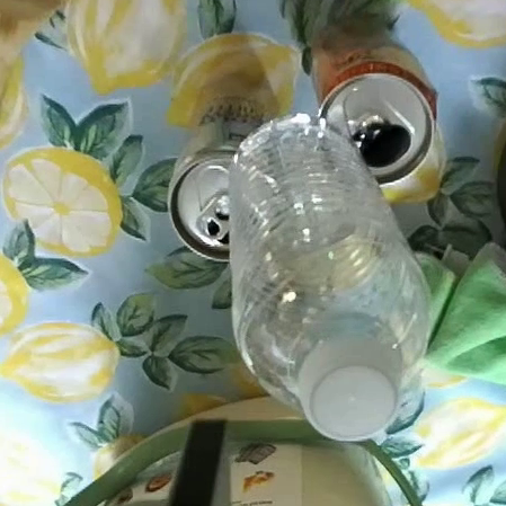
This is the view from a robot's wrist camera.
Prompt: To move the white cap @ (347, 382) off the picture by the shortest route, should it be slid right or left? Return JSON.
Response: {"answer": "right"}

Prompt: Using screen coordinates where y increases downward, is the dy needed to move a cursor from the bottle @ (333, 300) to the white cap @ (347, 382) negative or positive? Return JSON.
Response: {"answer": "positive"}

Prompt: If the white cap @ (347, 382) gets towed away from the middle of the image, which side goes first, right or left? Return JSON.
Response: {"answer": "right"}

